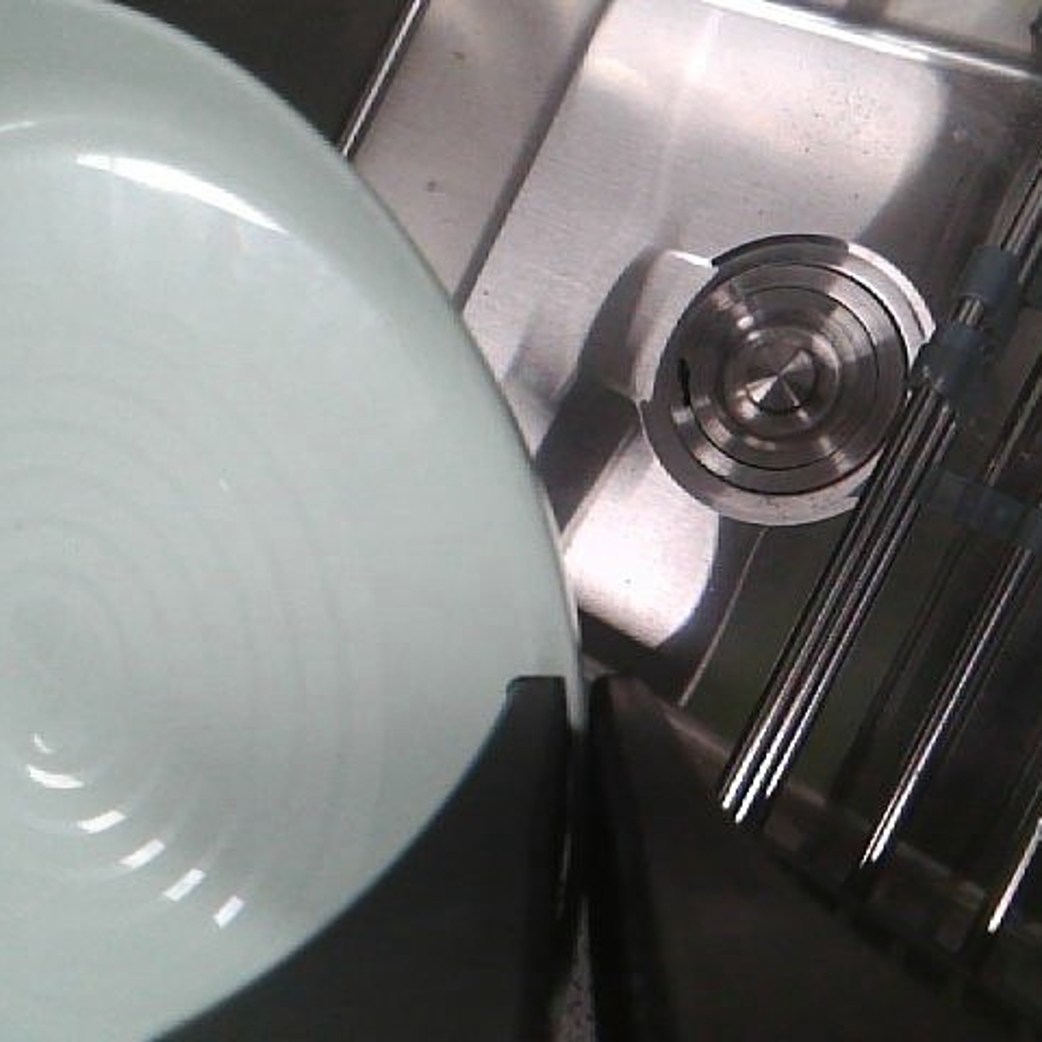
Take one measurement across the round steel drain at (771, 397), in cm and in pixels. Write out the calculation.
True size ≈ 13.8 cm
Opposite edges: (718, 508), (846, 244)
Apparent size = √((846 − 718)² + (508 − 244)²) = 293 px
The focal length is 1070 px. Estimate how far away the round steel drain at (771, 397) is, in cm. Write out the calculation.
Depth = focal length × true size ÷ apparent size = 1070 × 13.8 ÷ 293 = 50.4 cm
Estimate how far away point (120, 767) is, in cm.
15.0
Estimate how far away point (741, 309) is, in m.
0.51
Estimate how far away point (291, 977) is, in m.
0.06
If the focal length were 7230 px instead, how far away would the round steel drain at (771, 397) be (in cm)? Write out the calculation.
Depth = focal length × true size ÷ apparent size = 7230 × 13.8 ÷ 293 = 340.5 cm
